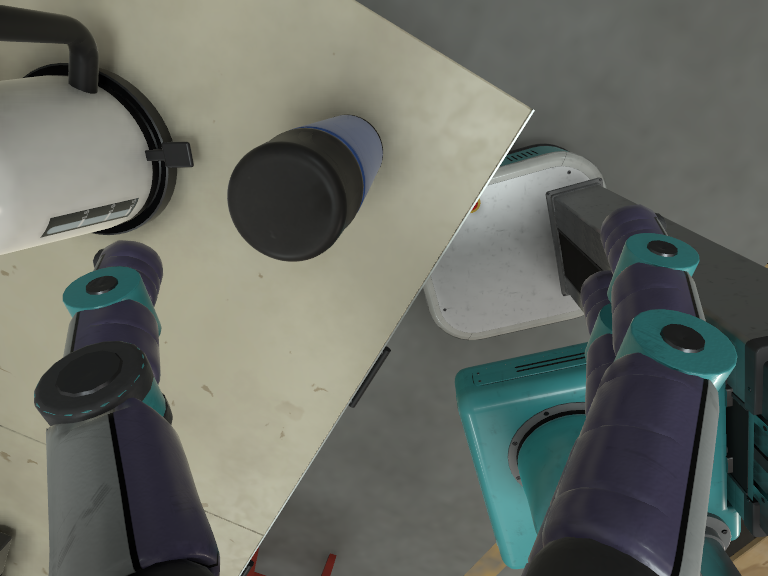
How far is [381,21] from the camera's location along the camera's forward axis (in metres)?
0.440

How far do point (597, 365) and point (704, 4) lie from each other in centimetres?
140.6

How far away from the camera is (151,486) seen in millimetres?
61

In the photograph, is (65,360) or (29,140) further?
(29,140)

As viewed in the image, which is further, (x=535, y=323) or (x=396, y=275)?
(x=535, y=323)

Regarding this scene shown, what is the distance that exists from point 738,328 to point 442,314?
0.762 meters

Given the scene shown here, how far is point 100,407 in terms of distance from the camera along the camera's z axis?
0.071m

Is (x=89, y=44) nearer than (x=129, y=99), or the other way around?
(x=89, y=44)

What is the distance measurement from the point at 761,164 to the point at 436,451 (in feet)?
4.393

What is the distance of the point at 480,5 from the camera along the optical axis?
110.8 cm

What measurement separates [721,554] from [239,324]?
0.635m

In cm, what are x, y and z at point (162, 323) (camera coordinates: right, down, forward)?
(-29.4, 4.7, 59.4)

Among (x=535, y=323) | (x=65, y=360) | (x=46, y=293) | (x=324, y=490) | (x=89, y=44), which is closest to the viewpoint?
(x=65, y=360)

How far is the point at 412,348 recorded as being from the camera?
4.948 feet

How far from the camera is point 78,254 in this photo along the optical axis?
1.844ft

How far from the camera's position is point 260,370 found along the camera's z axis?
61.4 cm

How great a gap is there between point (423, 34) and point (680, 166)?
0.782 metres

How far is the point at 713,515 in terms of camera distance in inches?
21.25

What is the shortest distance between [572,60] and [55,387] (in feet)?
4.382

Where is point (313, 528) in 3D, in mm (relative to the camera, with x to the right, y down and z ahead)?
(-297, 1013, 1885)

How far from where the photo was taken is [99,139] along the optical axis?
0.411 meters

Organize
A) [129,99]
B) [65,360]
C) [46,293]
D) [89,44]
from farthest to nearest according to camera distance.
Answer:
[46,293], [129,99], [89,44], [65,360]

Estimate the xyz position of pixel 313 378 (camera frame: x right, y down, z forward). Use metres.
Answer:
(-0.097, 0.124, 0.614)
